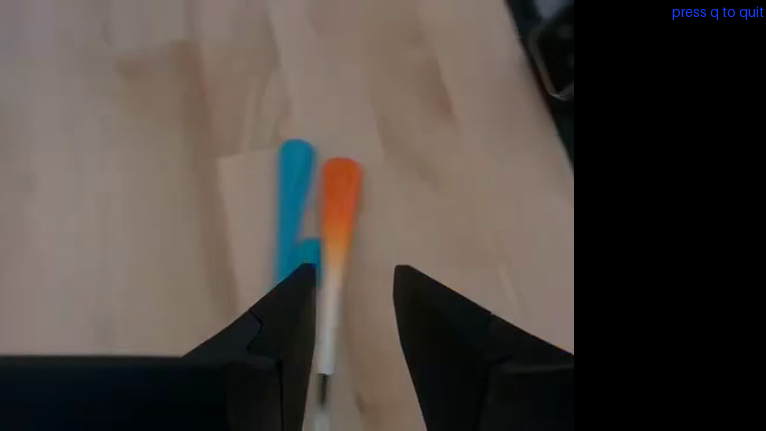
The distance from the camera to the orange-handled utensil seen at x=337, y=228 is nineteen centimetres.
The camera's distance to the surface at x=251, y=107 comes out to twenty-two centimetres.
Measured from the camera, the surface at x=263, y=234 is twenty centimetres away.
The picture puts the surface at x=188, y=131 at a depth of twenty-one centimetres.
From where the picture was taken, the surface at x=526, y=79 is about twenty-two centimetres away.
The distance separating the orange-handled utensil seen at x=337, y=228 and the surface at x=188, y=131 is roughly ten centimetres.
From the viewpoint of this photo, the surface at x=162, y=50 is twenty-three centimetres away.
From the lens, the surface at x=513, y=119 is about twenty-one centimetres away.
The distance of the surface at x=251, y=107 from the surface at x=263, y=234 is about seven centimetres.
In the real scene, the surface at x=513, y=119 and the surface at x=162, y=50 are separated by twenty-one centimetres, point to point.
